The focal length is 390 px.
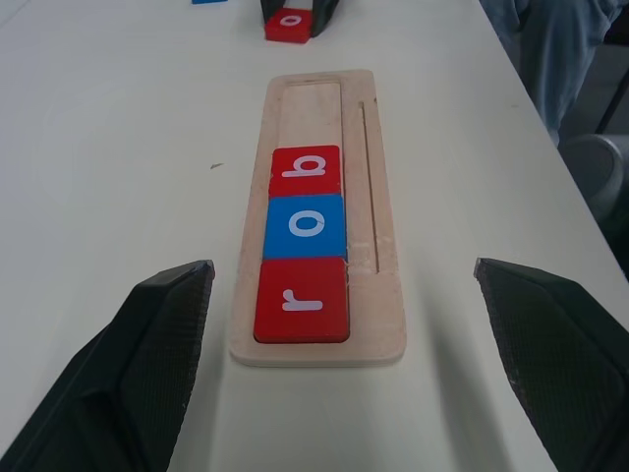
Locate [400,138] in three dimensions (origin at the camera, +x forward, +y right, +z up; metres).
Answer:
(0.178, 0.039, 0.046)

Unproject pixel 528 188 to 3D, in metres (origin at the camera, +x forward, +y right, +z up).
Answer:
(0.157, 0.088, 0.020)

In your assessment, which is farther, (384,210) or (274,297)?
(384,210)

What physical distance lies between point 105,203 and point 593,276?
0.194m

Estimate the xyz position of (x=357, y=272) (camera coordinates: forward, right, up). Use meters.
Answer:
(0.128, 0.014, -0.012)

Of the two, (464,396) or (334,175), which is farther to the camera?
(334,175)

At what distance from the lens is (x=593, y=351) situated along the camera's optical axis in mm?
63

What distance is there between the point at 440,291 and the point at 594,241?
0.209 ft

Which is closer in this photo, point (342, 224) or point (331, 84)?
point (342, 224)

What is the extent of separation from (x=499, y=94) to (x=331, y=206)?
0.399ft

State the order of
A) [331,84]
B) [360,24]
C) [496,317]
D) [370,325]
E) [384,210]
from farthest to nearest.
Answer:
[360,24] → [331,84] → [384,210] → [370,325] → [496,317]

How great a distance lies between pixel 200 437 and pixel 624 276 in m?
0.147

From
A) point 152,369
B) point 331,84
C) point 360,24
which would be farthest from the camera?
point 360,24

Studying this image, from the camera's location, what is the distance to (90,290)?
0.463 feet

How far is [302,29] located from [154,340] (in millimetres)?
227

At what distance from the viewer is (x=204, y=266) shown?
0.332 ft

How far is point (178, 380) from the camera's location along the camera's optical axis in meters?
0.079

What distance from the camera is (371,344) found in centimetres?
11.4

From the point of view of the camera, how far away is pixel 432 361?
0.116 meters

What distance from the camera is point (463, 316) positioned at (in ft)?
0.406

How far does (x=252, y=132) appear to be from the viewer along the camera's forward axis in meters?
0.189

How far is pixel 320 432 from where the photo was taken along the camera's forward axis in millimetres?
106

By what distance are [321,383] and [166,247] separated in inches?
3.17
